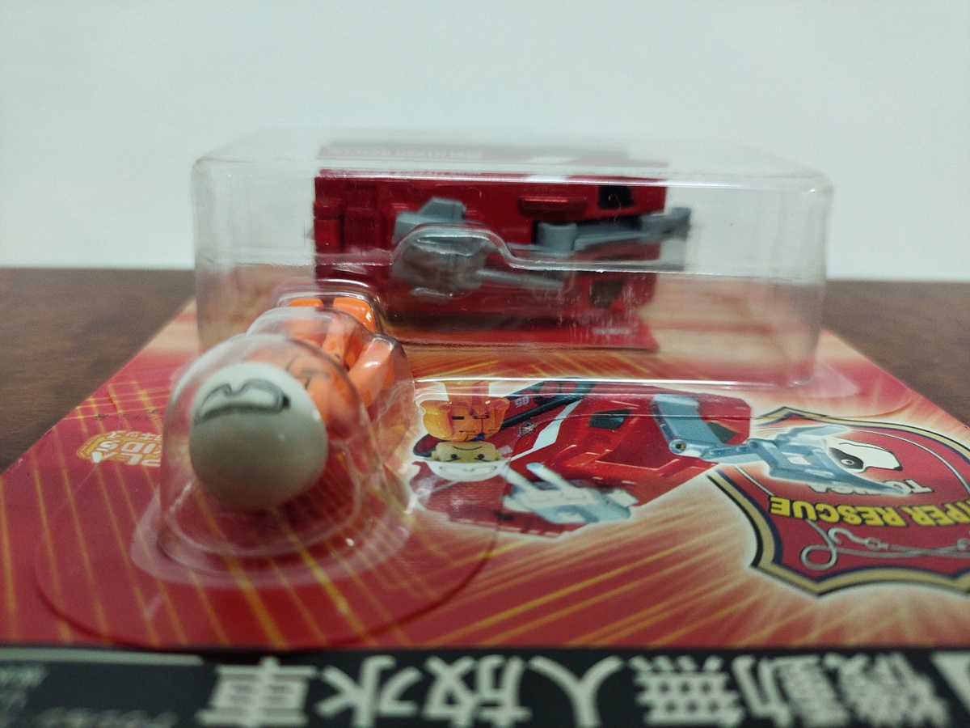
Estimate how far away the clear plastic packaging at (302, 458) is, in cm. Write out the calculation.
Edge pixels: (282, 306), (282, 579)
Actual size: about 4.2 cm
Size in the image = 579 - 306 = 273 px
Focal length: about 730 px
Distance from the camera = focal length * actual size / size in the image = 730 * 4.2 / 273 = 11.2 cm
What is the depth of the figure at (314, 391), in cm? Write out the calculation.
Edge pixels: (192, 402), (412, 402)
Actual size: about 3.4 cm
Size in the image = 412 - 192 = 220 px
Distance from the camera = focal length * actual size / size in the image = 730 * 3.4 / 220 = 11.3 cm
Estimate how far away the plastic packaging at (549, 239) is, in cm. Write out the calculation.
Edge pixels: (196, 243), (826, 267)
Actual size: about 14.6 cm
Size in the image = sqrt((826 - 196)^2 + (267 - 243)^2) = 630 px
Distance from the camera = focal length * actual size / size in the image = 730 * 14.6 / 630 = 16.9 cm
